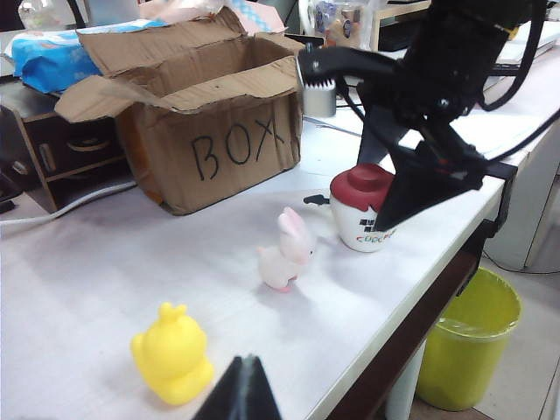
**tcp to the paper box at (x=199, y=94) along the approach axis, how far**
It's 28.6 centimeters.

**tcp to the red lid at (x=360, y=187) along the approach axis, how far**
It's 22.9 centimeters.

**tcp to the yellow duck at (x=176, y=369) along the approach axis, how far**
It's 9.1 centimeters.

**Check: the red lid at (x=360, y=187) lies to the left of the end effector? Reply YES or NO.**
NO

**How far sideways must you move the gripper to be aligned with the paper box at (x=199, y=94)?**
Probably 7.0 centimeters left.

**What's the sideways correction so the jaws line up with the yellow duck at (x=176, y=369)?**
Roughly 5.5 centimeters left for the yellow duck at (x=176, y=369).

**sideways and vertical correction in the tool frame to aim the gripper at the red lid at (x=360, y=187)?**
The alignment correction needed for the red lid at (x=360, y=187) in the gripper's own frame is 6.7 centimeters right and 6.1 centimeters down.

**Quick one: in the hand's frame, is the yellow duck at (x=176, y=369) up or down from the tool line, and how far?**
In the gripper frame, the vertical correction needed to align with the yellow duck at (x=176, y=369) is 11.2 centimeters down.

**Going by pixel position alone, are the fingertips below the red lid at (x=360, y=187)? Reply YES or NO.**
YES.

